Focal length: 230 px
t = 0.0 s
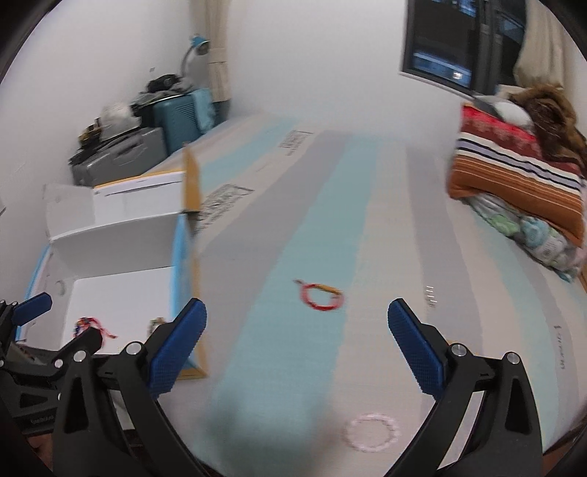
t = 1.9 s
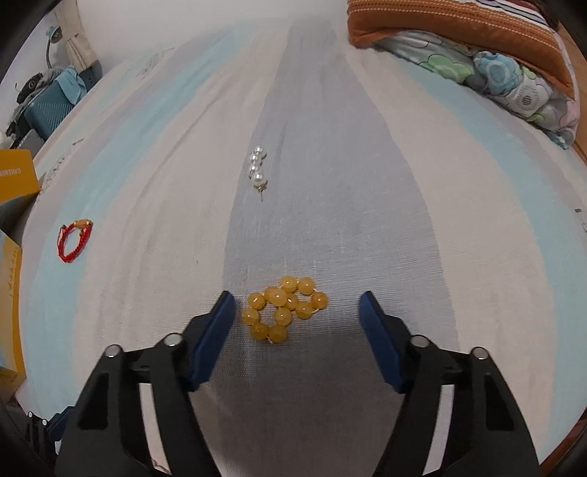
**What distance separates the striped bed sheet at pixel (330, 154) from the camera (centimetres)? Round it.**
Roughly 19 cm from the viewpoint.

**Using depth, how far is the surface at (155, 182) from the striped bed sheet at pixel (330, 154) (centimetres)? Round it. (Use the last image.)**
I'd say 17 cm.

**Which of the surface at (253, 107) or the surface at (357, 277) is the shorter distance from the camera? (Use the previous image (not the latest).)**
The surface at (357, 277) is closer.

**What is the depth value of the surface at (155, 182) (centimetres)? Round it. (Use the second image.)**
18 cm from the camera.

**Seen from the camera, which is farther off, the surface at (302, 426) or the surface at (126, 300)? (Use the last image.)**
Looks like the surface at (126, 300).

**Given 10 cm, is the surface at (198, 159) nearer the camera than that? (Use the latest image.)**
No.

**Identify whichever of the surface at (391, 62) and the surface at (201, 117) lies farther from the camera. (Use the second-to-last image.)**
the surface at (201, 117)

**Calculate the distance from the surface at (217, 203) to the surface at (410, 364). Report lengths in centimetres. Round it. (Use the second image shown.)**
Around 16 cm, point to point.

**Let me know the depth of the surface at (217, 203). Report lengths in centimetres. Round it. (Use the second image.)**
Approximately 16 cm.

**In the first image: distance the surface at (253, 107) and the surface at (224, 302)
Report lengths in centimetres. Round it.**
~121 cm

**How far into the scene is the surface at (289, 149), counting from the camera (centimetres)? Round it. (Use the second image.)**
The camera is 19 cm from the surface at (289, 149).

